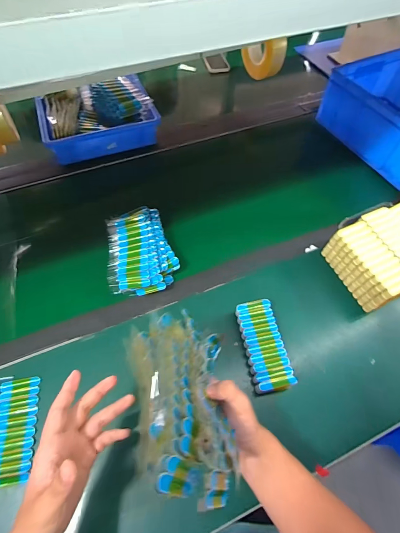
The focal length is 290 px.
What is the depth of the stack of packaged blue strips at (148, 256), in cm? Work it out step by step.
Opposite edges: (143, 207), (143, 295)
Physical span ≈ 18.5 cm
Apparent span = 295 - 207 = 88 px
Distance = focal length · physical span / apparent span = 290 · 18.5 / 88 = 61.0 cm
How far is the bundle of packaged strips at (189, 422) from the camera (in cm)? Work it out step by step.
Opposite edges: (182, 310), (203, 510)
Physical span ≈ 23.4 cm
Apparent span = √((203 - 182)² + (510 - 310)²) = 201 px
Distance = focal length · physical span / apparent span = 290 · 23.4 / 201 = 33.8 cm
